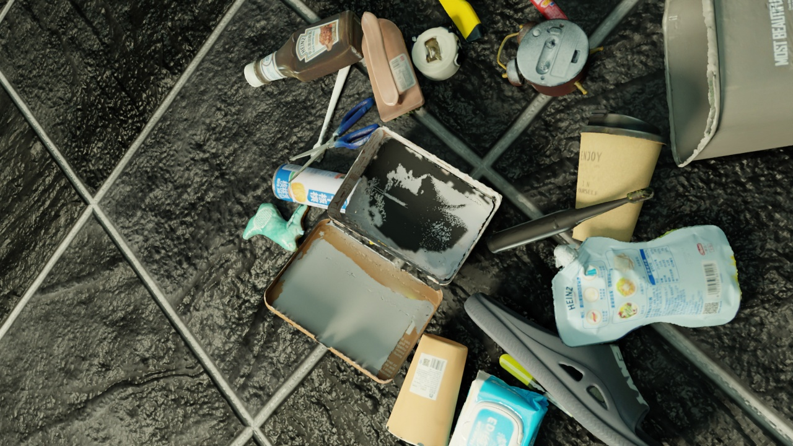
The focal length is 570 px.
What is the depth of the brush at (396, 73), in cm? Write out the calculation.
Edge pixels: (366, 11), (397, 117)
Real size across the view: about 14.8 cm
Size in the image = sqrt((397 - 366)^2 + (117 - 11)^2) = 110 px
Depth = focal length * real size / size in the image = 570 * 14.8 / 110 = 76.7 cm
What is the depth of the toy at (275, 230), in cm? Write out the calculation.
Edge pixels: (249, 219), (303, 234)
Real size across the view: about 8.2 cm
Size in the image = sqrt((303 - 249)^2 + (234 - 219)^2) = 56 px
Depth = focal length * real size / size in the image = 570 * 8.2 / 56 = 83.5 cm
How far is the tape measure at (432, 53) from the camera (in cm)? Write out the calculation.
Edge pixels: (435, 27), (435, 80)
Real size across the view: about 7.1 cm
Size in the image = 80 - 27 = 53 px
Depth = focal length * real size / size in the image = 570 * 7.1 / 53 = 76.4 cm
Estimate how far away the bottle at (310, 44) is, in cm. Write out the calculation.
Edge pixels: (246, 80), (361, 32)
Real size across the view: about 18.3 cm
Size in the image = sqrt((361 - 246)^2 + (80 - 32)^2) = 125 px
Depth = focal length * real size / size in the image = 570 * 18.3 / 125 = 83.4 cm
